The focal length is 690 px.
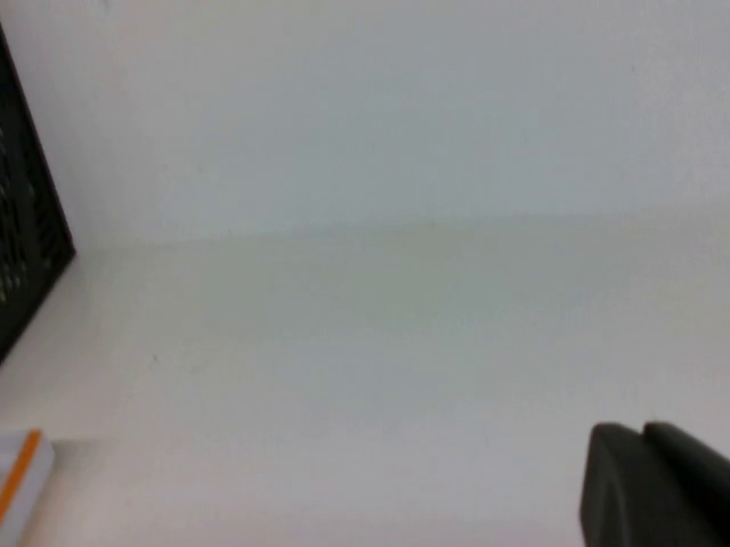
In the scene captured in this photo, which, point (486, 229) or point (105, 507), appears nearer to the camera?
point (105, 507)

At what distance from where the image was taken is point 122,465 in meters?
0.398

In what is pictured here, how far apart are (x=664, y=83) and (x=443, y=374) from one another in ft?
1.011

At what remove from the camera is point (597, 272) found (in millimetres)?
547

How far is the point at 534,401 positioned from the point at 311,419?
0.135 meters

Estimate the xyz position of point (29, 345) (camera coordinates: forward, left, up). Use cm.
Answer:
(51.4, 24.6, -4.2)

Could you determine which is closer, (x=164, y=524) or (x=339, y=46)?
(x=164, y=524)

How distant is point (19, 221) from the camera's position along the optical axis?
54.6cm

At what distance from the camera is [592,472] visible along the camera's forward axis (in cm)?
11.5

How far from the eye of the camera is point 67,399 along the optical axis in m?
0.455

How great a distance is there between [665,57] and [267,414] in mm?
409

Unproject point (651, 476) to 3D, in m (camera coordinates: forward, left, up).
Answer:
(0.095, -0.039, -0.026)

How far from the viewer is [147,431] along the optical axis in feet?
1.384

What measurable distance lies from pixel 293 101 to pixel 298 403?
0.255 meters

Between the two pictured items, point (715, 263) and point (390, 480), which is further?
point (715, 263)

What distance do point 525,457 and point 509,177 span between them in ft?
0.954

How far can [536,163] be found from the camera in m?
0.592

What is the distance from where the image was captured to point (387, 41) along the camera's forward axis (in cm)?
53.0

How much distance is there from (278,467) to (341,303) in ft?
0.569

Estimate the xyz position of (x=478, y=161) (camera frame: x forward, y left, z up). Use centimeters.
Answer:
(58.9, -9.8, 10.9)

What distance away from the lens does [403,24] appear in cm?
52.2
